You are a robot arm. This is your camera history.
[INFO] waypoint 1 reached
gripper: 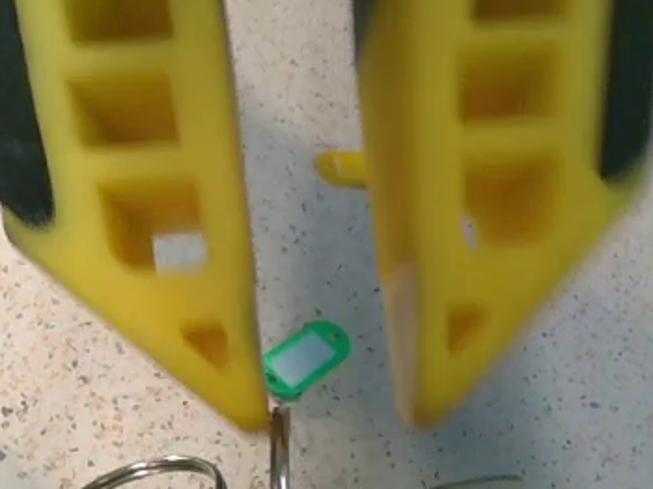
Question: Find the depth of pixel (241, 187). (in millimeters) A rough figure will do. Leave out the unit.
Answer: 79

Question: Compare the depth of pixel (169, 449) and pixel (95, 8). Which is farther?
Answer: pixel (169, 449)

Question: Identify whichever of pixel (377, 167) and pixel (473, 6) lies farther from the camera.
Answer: pixel (377, 167)

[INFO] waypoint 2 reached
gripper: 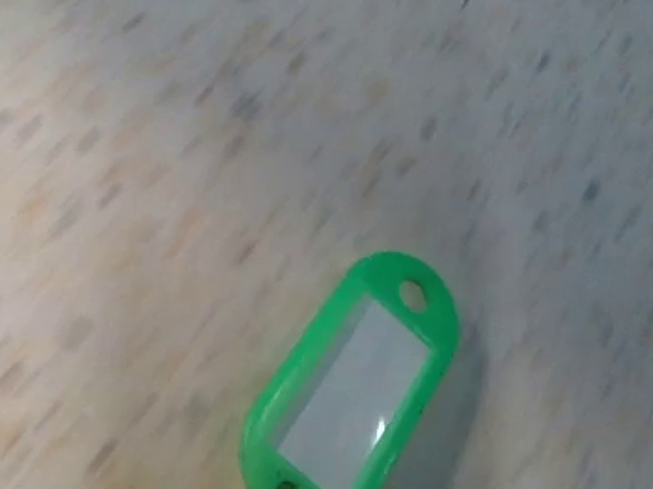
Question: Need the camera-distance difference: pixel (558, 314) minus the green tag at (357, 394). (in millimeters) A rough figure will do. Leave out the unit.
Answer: 28

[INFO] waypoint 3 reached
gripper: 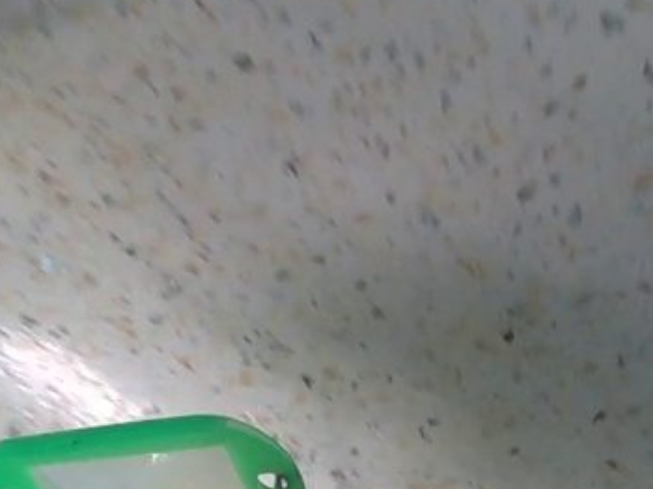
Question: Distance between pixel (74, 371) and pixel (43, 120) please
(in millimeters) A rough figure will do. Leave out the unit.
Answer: 57

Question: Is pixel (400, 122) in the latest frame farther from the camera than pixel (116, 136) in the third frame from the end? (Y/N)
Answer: Y

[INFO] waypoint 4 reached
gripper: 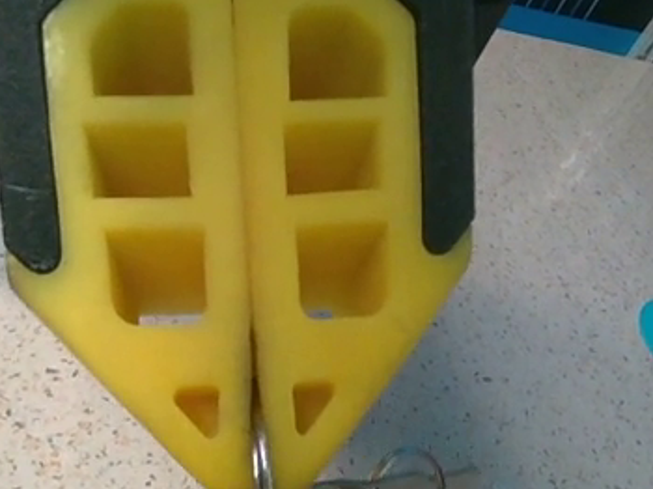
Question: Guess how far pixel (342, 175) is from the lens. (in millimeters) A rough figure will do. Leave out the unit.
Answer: 87

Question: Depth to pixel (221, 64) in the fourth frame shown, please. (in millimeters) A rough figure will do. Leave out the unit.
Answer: 78

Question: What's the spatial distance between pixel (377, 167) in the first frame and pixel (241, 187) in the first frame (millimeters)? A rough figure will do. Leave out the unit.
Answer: 34

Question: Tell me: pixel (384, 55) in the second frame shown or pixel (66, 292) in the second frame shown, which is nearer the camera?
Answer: pixel (66, 292) in the second frame shown

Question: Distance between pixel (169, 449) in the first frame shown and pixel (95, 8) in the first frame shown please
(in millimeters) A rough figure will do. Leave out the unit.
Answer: 219

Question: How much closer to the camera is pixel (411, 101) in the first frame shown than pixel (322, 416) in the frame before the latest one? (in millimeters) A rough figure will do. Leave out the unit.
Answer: 65

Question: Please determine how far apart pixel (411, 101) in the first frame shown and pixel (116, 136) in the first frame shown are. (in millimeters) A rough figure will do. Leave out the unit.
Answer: 33

